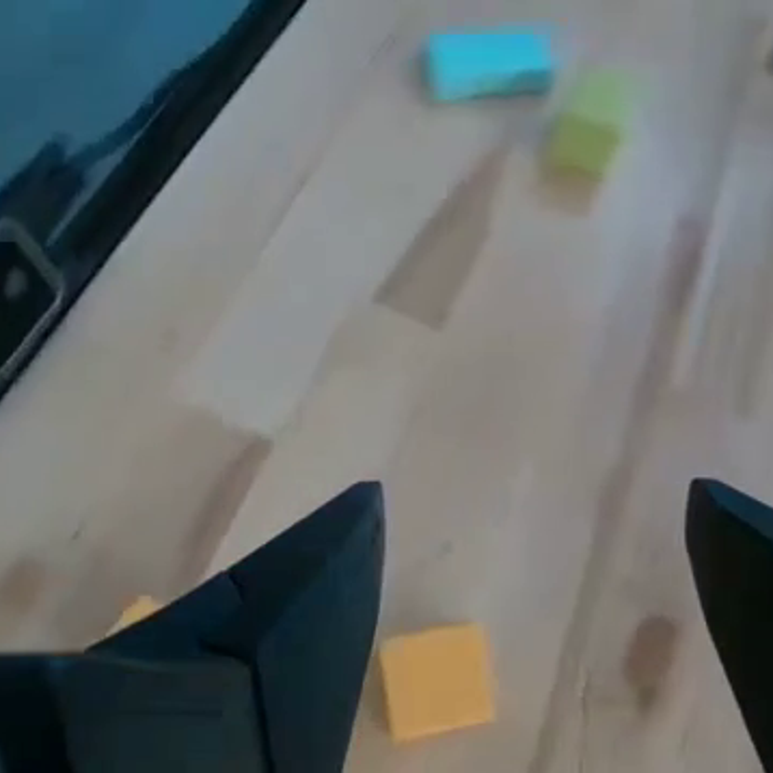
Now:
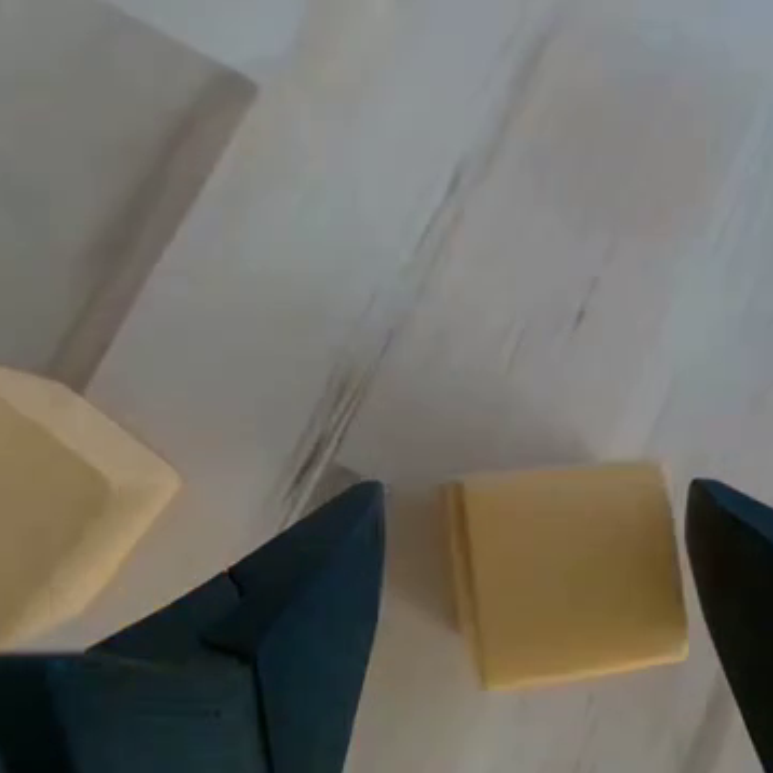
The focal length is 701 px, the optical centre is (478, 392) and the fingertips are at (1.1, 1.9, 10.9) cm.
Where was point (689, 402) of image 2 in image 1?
[509, 588]
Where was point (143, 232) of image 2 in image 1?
[216, 520]
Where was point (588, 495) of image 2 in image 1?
[442, 639]
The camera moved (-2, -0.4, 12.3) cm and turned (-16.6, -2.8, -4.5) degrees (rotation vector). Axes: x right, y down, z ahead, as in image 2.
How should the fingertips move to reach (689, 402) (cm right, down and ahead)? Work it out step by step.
In image 1: (509, 588)
Lens distortion: small
With the camera's turn undone = (509, 588) rotated by (16.6, 2.8, 4.5) degrees = (535, 384)
Disparity in x = 535 - 689 = -154 px
Pixels from centre = 535 - 478 = 57 px
Depth = (focal length * move right - pixels from centre * move ahead) / disparity = (701 * (-2) - 57 * 12.3) / (-154) = (-1402 - 701.1) / (-154) = -2103.1 / (-154) = 13.7 cm
Right of the camera = (x - centre x) * depth / focal length = (689 - 478) * 13.7 / 701 = 4.1 cm
Down from the camera = (y - centre y) * depth / focal length = (402 - 392) * 13.7 / 701 = 0.2 cm
Offset = (right, down, depth) - fingertips = (4.1, 0.2, 13.7) - (1.1, 1.9, 10.9) = (3.0, -1.7, 2.8) cm
Between the fingers? no
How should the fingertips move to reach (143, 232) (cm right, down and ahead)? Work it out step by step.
In image 1: (216, 520)
Lens distortion: small
With the camera's turn undone = (216, 520) rotated by (16.6, 2.8, 4.5) degrees = (255, 296)
Disparity in x = 255 - 143 = 112 px
Pixels from centre = 255 - 478 = -223 px
Depth = (focal length * move right - pixels from centre * move ahead) / disparity = (701 * (-2) - (-223) * 12.3) / 112 = (-1402 - (-2742.9)) / 112 = 1340.9 / 112 = 12.0 cm
Right of the camera = (x - centre x) * depth / focal length = (143 - 478) * 12.0 / 701 = -5.7 cm
Down from the camera = (y - centre y) * depth / focal length = (232 - 392) * 12.0 / 701 = -2.7 cm
Offset = (right, down, depth) - fingertips = (-5.7, -2.7, 12.0) - (1.1, 1.9, 10.9) = (-6.8, -4.6, 1.1) cm
Between the fingers? no
